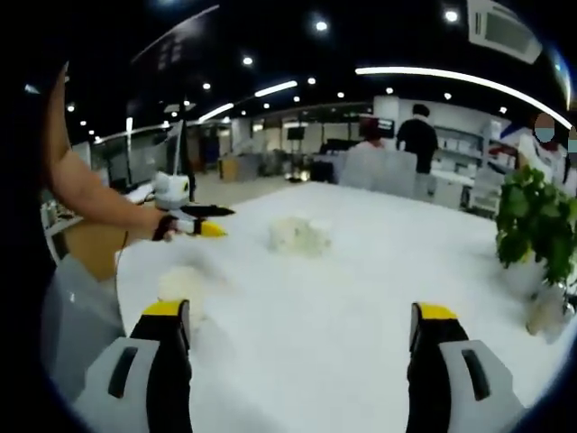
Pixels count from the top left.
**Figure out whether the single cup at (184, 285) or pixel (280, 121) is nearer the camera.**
single cup at (184, 285)

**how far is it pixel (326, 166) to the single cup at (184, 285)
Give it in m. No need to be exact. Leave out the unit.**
4.53

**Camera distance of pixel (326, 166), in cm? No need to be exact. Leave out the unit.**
445

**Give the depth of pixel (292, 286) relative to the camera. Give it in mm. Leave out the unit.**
360

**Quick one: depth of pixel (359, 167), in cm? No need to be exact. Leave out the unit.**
111

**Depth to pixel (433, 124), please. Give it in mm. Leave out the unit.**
3515

